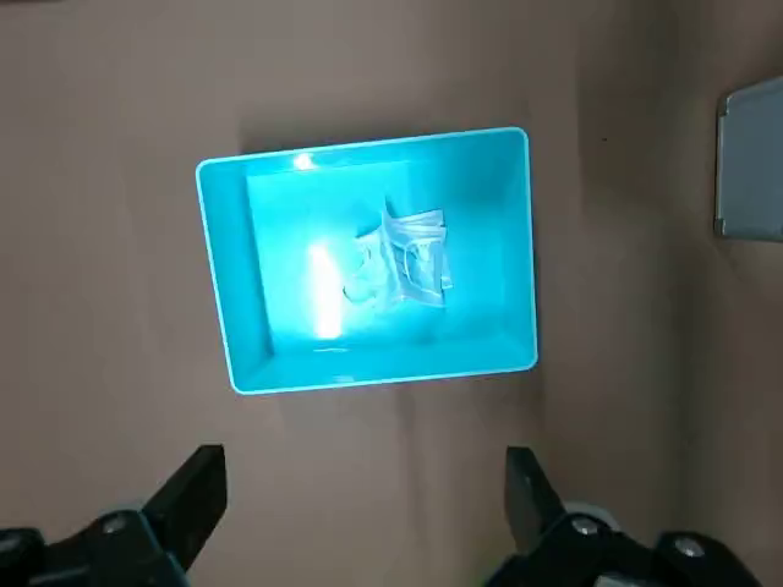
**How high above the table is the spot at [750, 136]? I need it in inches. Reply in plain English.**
It's 2.2 inches up.

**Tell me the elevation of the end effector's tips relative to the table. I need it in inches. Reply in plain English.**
I'd estimate 16.8 inches.

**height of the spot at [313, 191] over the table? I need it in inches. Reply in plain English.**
Its height is 0.0 inches.

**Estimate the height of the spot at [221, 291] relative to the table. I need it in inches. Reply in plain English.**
Its height is 3.3 inches.

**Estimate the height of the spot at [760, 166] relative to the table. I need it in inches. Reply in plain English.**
Its height is 2.8 inches.

